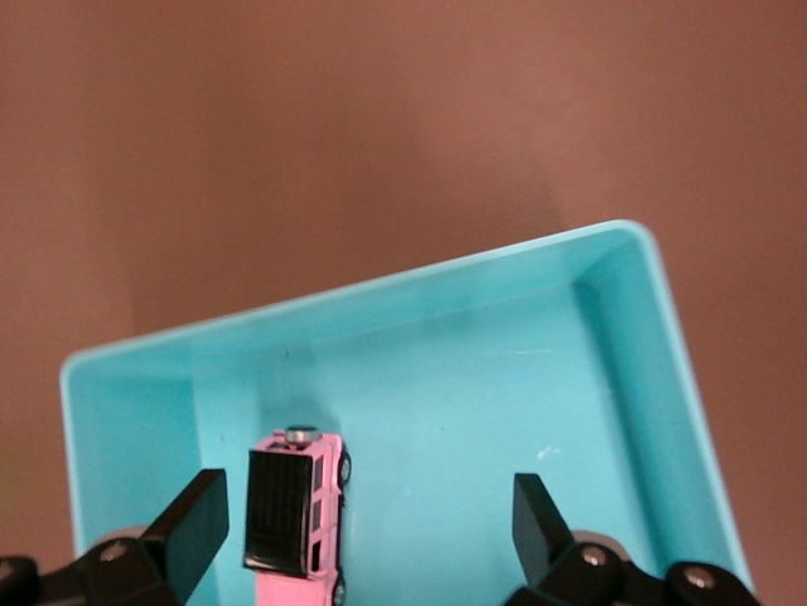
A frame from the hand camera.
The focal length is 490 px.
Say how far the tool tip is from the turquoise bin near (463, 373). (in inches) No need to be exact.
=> 6 inches
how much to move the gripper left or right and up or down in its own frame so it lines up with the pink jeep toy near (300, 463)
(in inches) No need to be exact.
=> 2 inches left and 2 inches down
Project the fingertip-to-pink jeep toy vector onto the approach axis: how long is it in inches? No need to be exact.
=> 4 inches
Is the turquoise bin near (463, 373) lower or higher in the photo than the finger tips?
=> higher
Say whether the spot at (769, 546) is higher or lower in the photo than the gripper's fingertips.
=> lower
